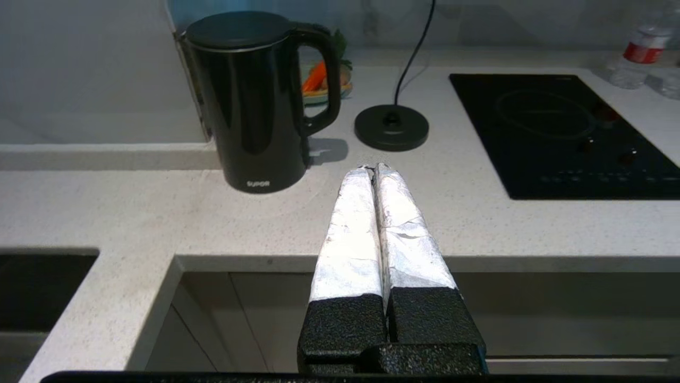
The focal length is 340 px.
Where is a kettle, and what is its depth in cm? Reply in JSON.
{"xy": [244, 44], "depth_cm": 38.9}
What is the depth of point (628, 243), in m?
0.47
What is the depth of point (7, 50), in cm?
44.8
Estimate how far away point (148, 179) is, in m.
0.55
